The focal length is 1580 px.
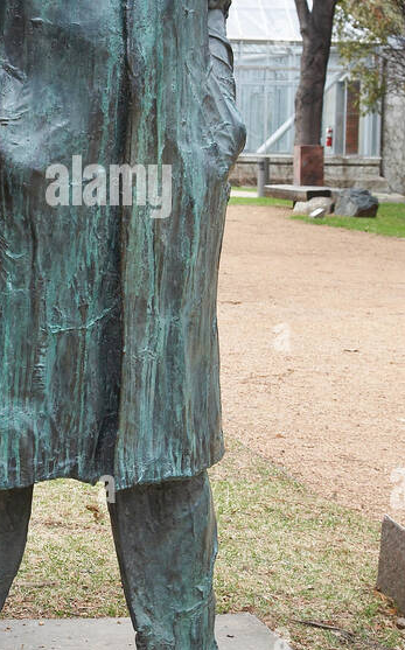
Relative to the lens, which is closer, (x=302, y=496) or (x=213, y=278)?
(x=213, y=278)

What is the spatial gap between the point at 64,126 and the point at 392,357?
23.4ft

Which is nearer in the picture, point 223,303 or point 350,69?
point 223,303

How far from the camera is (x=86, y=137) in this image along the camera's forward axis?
291 centimetres

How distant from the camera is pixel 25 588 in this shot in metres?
4.82

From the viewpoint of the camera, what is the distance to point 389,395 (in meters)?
8.54

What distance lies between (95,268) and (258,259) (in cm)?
1296

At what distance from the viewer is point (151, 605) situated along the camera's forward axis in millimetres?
3164

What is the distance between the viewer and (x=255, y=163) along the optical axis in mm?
31992

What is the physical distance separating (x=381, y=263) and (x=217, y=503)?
33.7ft

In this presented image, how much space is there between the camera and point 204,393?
3.08 metres

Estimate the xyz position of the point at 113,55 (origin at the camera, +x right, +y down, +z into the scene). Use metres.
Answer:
(-0.16, -0.50, 2.90)

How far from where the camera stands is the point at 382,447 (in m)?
7.24

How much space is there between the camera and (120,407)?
116 inches

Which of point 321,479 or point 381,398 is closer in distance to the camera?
point 321,479

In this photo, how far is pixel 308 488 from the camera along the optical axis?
6385 millimetres

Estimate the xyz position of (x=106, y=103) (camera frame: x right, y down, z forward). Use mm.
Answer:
(-178, -413, 2914)

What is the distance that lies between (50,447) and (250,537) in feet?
8.78

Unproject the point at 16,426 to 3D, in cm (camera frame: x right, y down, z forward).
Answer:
(-34, 19, 290)

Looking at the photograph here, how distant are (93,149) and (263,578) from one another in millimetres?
2457

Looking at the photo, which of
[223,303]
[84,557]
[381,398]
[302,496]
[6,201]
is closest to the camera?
[6,201]

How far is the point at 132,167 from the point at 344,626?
2146mm

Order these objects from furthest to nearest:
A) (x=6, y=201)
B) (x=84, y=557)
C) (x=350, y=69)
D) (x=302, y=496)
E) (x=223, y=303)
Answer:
(x=350, y=69), (x=223, y=303), (x=302, y=496), (x=84, y=557), (x=6, y=201)
